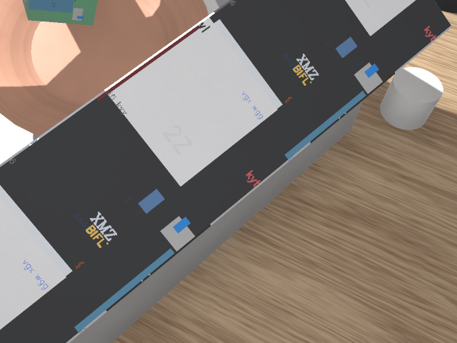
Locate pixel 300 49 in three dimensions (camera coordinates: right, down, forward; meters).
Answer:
(0.025, -0.042, 0.159)

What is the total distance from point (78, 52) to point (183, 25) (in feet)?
0.289

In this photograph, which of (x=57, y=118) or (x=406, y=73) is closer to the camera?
(x=57, y=118)

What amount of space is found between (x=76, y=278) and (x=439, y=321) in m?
0.259

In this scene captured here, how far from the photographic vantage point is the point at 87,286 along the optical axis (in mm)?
142

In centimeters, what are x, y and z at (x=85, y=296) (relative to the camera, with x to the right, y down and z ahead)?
(-4.4, 3.9, 14.2)

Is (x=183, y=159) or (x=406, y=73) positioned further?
(x=406, y=73)

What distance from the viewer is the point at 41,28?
37.9 cm

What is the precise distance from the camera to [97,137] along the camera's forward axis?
0.144 meters

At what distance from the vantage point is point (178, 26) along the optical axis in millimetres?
381

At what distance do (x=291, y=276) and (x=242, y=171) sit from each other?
0.185 metres

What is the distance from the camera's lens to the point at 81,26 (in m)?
0.382

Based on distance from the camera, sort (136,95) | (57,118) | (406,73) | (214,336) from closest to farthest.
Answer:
(136,95) → (214,336) → (57,118) → (406,73)

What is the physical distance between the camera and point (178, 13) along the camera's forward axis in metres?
0.383

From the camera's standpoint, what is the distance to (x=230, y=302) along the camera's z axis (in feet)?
1.005

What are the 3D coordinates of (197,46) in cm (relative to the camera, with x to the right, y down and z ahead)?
(-1.0, -4.1, 15.1)

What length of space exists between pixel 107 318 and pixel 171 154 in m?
0.148

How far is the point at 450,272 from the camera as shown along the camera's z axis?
32.6cm

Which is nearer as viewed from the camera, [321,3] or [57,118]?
[321,3]

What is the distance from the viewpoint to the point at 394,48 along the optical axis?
16.7cm

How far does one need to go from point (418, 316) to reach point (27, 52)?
35.4cm

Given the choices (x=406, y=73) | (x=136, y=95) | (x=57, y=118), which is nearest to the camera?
(x=136, y=95)

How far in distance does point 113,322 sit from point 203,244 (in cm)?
7.2
